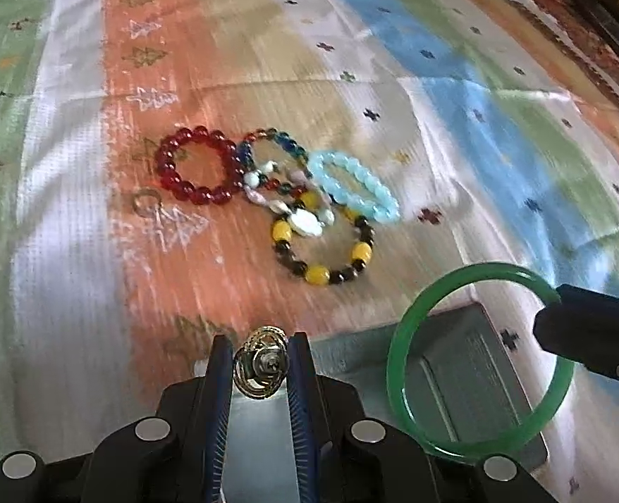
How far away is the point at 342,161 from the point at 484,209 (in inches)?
5.17

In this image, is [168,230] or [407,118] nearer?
[168,230]

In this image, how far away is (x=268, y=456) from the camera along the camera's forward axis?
203 mm

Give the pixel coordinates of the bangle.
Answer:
(415, 317)

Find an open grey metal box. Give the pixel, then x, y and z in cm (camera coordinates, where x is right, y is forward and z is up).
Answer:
(470, 379), at (8.5, 20.7, -6.6)

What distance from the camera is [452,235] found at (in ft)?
1.055

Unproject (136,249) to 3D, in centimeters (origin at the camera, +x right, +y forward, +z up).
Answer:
(-10.5, 25.0, 0.1)

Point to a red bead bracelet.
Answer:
[199,175]

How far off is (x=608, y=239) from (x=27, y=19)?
2.251 feet

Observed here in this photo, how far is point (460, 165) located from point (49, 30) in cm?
44.2

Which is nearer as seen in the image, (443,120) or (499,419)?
(499,419)

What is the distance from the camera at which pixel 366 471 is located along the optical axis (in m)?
0.072

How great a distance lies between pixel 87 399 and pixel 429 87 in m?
0.429

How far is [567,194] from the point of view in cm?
40.8

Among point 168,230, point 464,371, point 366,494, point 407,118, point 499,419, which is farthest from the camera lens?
point 407,118

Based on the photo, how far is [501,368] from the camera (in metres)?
0.187

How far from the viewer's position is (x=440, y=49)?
51.1 cm

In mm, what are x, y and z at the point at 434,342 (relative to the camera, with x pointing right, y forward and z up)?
(70, 229, -50)

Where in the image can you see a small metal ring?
[147,203]

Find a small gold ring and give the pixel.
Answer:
(264, 363)

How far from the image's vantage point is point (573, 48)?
0.772 meters

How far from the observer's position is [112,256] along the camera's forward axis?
24.2cm
